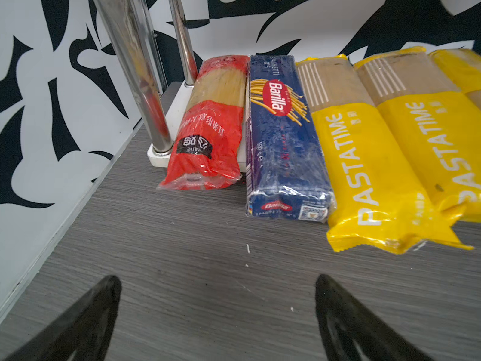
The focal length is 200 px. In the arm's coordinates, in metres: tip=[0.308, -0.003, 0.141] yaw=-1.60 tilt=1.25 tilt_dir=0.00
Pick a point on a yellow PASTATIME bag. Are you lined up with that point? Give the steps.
Yellow PASTATIME bag: at (362, 174)
Going straight down, the gripper lands at: (223, 336)
Offset right in the picture ~ 0.126 m
Offset up in the picture ~ 0.090 m
Picture right, in the arm's axes = (cos(yaw), sin(yaw)) = (cos(-1.60), sin(-1.60)) = (-0.029, -1.000)
Picture up, in the arm's axes = (-sin(yaw), cos(yaw)) = (1.000, -0.029)
Move = offset right * picture right + offset up * picture up = 0.126 * (-0.029, -1.000) + 0.090 * (1.000, -0.029) = (0.086, -0.129) m
Target = tip + move = (0.308, -0.003) + (0.086, -0.129) = (0.394, -0.132) m
Distance to move = sqrt(0.086**2 + (-0.129)**2) = 0.155 m
Lined up (within 0.02 m)? 0.155 >= 0.02, so no
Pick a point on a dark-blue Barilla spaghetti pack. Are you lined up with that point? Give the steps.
Dark-blue Barilla spaghetti pack: at (284, 147)
Going straight down, the gripper lands at: (223, 336)
Offset right in the picture ~ 0.066 m
Offset up in the picture ~ 0.115 m
Picture right, in the arm's axes = (cos(yaw), sin(yaw)) = (cos(-1.60), sin(-1.60)) = (-0.029, -1.000)
Picture up, in the arm's axes = (-sin(yaw), cos(yaw)) = (1.000, -0.029)
Move = offset right * picture right + offset up * picture up = 0.066 * (-0.029, -1.000) + 0.115 * (1.000, -0.029) = (0.113, -0.069) m
Target = tip + move = (0.308, -0.003) + (0.113, -0.069) = (0.421, -0.072) m
Distance to move = sqrt(0.113**2 + (-0.069)**2) = 0.132 m
Lined up (within 0.02 m)? 0.132 >= 0.02, so no
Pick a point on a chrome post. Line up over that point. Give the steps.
Chrome post: at (144, 93)
Going straight down, the gripper lands at: (223, 336)
Offset right in the picture ~ -0.068 m
Offset up in the picture ~ 0.169 m
Picture right, in the arm's axes = (cos(yaw), sin(yaw)) = (cos(-1.60), sin(-1.60)) = (-0.029, -1.000)
Picture up, in the arm's axes = (-sin(yaw), cos(yaw)) = (1.000, -0.029)
Move = offset right * picture right + offset up * picture up = -0.068 * (-0.029, -1.000) + 0.169 * (1.000, -0.029) = (0.171, 0.063) m
Target = tip + move = (0.308, -0.003) + (0.171, 0.063) = (0.479, 0.060) m
Distance to move = sqrt(0.171**2 + 0.063**2) = 0.182 m
Lined up already (within 0.02 m)? 0.182 >= 0.02, so no
